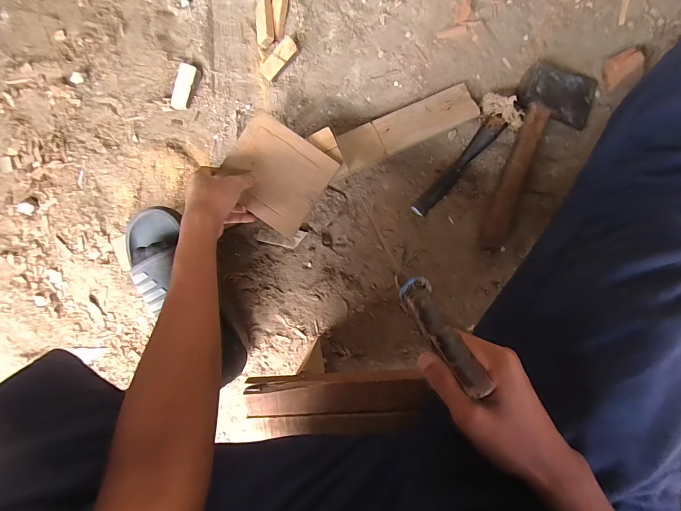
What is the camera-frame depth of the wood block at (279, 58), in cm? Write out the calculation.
Edges: (294, 41), (263, 76)
Real span across the line of sight ≈ 7.6 cm
Span in the image = √((294 − 263)² + (76 − 41)²) = 47 px
Focal length ≈ 350 px
Distance from the camera = focal length × real span ÷ span in the image = 350 × 7.6 ÷ 47 = 56.6 cm
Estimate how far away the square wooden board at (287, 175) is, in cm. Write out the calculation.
Edges: (233, 144), (317, 200)
Real span across the line of sight ≈ 13.9 cm
Span in the image = √((317 − 233)² + (200 − 144)²) = 101 px
Distance from the camera = focal length × real span ÷ span in the image = 350 × 13.9 ÷ 101 = 48.2 cm
